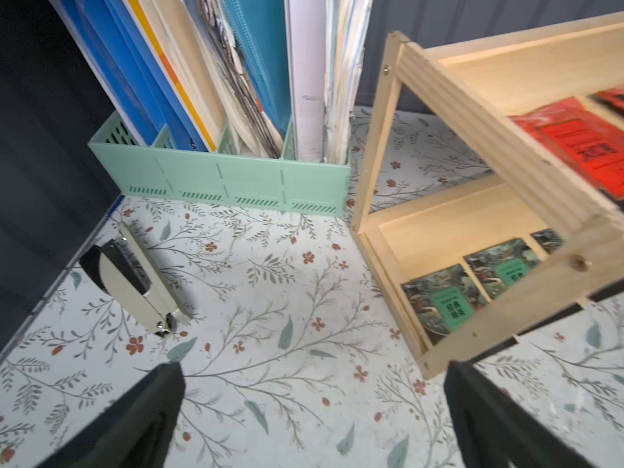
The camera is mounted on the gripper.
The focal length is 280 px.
how far do I still have to push forward to be even with the mint-green file organizer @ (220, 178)
Tell me briefly.
Answer: 282 mm more.
Which way should I jog the tool to line it up with the mint-green file organizer, left or right? Tell me briefly.
Answer: Looks like left.
